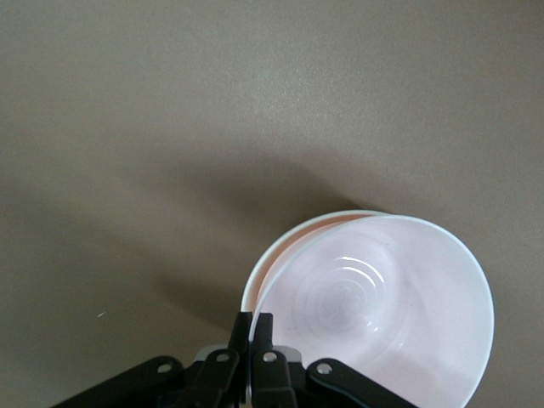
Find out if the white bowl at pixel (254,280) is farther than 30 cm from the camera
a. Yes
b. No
b
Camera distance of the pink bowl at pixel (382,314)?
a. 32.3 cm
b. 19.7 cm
b
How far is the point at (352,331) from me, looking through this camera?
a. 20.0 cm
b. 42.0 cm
a
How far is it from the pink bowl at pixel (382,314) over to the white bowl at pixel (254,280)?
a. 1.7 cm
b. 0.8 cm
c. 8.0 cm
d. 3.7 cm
c
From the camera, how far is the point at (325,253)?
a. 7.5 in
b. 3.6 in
a
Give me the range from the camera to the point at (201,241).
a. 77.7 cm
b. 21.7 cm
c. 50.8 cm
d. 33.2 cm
b
